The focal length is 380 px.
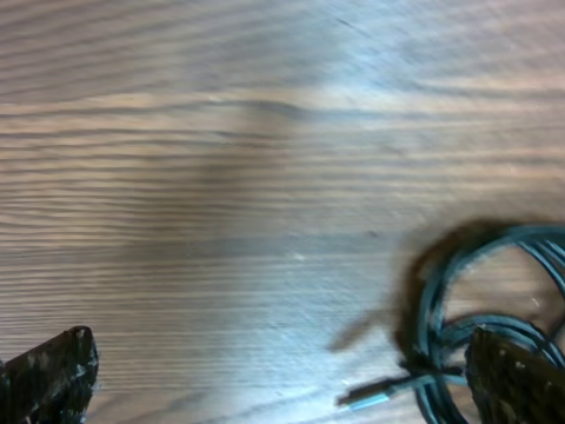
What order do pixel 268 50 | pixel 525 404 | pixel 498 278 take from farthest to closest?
pixel 498 278
pixel 268 50
pixel 525 404

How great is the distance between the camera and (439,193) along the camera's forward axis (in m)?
0.19

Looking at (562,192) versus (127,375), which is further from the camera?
(127,375)

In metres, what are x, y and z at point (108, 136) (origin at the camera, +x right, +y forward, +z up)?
(-0.084, 0.184, 0.037)

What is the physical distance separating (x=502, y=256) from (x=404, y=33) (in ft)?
0.40

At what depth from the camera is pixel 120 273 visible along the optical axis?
0.663ft

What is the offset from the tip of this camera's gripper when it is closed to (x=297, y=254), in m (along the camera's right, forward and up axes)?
(0.008, 0.103, 0.012)

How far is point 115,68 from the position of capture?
6.94 inches

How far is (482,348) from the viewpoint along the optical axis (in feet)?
0.29

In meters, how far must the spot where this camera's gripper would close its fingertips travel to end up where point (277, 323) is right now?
0.12

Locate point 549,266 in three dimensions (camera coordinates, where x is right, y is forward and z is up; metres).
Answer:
(0.136, 0.192, -0.028)

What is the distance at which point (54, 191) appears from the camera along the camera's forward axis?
19.1 cm

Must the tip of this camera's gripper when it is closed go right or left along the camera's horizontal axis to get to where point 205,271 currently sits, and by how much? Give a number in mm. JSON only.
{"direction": "left", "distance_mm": 40}

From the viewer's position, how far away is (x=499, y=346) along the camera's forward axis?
0.269 feet

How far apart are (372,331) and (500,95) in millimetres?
135

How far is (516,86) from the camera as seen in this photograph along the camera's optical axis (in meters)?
0.18

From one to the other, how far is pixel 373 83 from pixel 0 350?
0.25 meters

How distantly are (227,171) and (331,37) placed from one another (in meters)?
0.08

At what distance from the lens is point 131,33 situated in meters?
0.17

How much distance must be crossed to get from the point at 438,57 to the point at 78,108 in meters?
0.17

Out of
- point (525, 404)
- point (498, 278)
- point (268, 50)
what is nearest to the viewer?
point (525, 404)

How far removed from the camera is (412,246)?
0.20 m

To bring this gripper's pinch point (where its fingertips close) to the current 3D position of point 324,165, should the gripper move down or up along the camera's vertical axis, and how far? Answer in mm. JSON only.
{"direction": "up", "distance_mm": 56}

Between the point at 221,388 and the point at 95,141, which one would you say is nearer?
the point at 95,141

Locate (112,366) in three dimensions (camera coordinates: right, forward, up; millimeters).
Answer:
(-97, 217, -88)

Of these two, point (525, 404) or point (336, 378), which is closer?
point (525, 404)

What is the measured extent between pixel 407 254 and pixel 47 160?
187mm
